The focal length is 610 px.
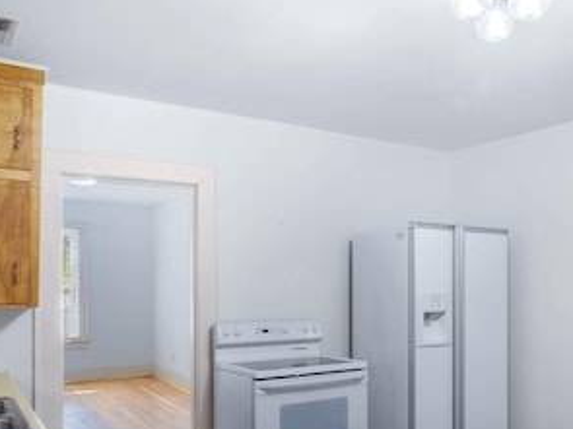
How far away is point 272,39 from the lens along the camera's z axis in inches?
104

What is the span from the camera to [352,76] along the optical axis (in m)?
3.05

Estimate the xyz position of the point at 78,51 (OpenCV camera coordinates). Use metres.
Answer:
(-0.88, -0.69, 2.88)

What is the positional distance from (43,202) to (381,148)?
221 cm

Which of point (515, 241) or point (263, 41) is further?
point (515, 241)

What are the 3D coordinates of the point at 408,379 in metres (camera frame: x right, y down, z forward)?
(0.73, 0.98, 3.49)

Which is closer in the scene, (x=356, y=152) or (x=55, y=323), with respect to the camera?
(x=55, y=323)

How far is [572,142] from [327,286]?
1786 millimetres

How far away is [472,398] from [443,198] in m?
1.59

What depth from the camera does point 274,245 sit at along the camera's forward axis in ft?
12.7

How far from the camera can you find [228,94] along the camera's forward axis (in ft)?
11.2

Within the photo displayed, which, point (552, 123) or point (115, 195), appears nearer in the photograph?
point (552, 123)

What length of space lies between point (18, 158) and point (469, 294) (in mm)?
2547

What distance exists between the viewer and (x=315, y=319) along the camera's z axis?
3.94m

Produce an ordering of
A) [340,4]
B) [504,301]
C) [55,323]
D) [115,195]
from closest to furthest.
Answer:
[340,4], [55,323], [504,301], [115,195]

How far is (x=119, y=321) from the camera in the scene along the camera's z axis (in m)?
8.05

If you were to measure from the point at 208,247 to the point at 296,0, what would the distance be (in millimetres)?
1718

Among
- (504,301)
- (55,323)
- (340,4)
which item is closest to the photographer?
(340,4)

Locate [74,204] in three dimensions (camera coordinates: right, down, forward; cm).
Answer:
(-257, -8, 800)

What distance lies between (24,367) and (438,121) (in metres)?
2.68

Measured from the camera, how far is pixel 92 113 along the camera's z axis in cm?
344

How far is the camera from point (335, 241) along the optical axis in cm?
408

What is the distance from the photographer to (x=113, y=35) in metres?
2.68
